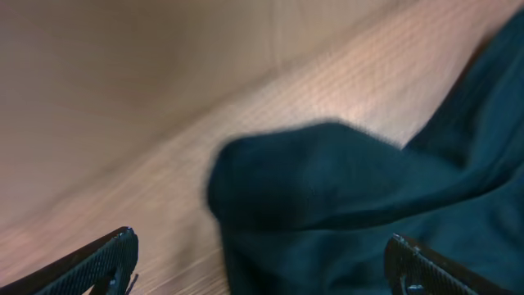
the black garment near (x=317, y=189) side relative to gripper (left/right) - right
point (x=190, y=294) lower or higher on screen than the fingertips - lower
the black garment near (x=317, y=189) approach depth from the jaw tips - 11 cm
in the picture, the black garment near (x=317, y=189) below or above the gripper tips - above
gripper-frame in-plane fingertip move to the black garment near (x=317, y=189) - 4 cm right; 5 cm down
